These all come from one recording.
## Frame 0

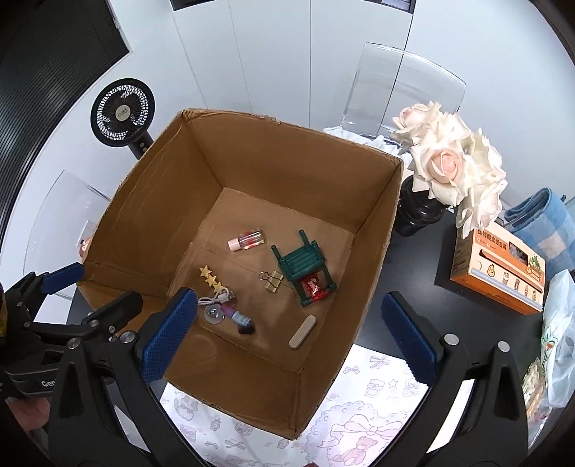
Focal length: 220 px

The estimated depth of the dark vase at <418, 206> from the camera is 0.320 meters.
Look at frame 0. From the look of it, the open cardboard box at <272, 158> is 0.285 meters from the camera.
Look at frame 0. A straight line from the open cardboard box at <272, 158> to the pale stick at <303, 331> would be 0.266 meters long.
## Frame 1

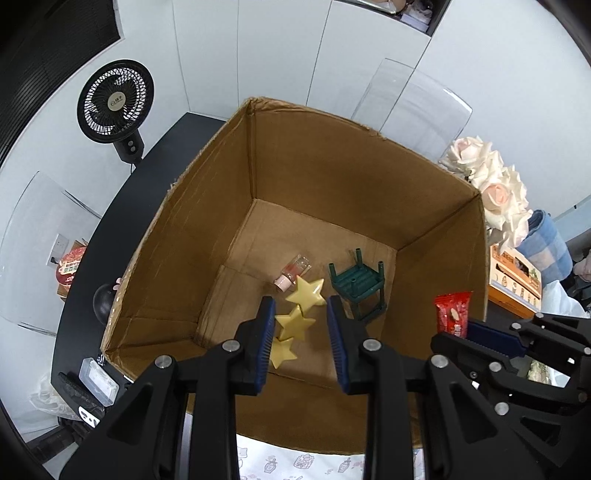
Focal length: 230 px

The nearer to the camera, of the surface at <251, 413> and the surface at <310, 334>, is the surface at <251, 413>.
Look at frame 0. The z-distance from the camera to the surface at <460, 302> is 0.338 meters.
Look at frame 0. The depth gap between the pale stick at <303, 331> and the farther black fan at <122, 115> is 0.157 meters.
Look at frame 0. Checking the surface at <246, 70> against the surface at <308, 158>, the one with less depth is the surface at <308, 158>.
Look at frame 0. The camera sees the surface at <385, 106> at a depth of 0.785 meters.
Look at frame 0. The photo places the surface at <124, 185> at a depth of 0.214 meters.
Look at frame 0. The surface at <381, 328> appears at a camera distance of 0.341 meters.
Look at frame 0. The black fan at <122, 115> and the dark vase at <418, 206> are 0.830 meters apart.
